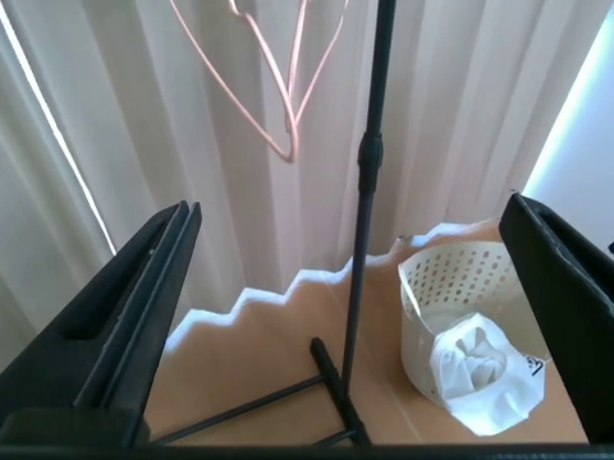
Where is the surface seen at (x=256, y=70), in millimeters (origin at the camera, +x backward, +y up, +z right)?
(-859, 324, -102)

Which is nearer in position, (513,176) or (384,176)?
(384,176)

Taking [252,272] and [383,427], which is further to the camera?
[252,272]

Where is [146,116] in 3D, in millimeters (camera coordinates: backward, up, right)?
(-837, 224, -315)

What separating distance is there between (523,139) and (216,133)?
1.03 metres

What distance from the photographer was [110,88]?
79.4 cm

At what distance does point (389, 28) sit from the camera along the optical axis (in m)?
0.47

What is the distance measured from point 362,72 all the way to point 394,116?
185 mm

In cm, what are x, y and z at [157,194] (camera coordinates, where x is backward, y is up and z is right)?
(-97.8, 8.2, -34.1)

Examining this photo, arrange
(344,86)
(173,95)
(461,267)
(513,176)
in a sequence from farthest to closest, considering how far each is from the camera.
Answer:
(513,176)
(461,267)
(344,86)
(173,95)

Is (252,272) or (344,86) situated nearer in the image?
(344,86)

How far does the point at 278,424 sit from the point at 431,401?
16.79 inches

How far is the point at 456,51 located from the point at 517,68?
0.25 meters

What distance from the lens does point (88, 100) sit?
0.77m

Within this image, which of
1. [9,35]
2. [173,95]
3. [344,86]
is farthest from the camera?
[344,86]

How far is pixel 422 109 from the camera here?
44.29 inches

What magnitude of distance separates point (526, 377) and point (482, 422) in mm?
131

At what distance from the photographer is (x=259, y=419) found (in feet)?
3.71

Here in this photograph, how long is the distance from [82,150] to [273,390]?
786 mm

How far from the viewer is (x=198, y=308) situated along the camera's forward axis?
131.4 centimetres

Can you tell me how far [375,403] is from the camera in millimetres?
1159

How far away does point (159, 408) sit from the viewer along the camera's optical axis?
1.15 meters

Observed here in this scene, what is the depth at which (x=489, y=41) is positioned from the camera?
3.475ft
